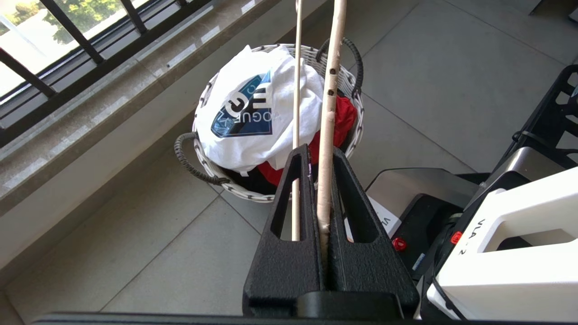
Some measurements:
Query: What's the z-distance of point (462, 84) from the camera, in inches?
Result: It's 41.7in away.
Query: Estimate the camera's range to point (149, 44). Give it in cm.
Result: The depth is 75.2cm.
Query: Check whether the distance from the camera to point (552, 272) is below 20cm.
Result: No
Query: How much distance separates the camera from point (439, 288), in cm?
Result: Its depth is about 39.9cm.
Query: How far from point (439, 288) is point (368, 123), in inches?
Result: roughly 26.9in
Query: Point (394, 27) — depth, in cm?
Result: 116.0cm, roughly.
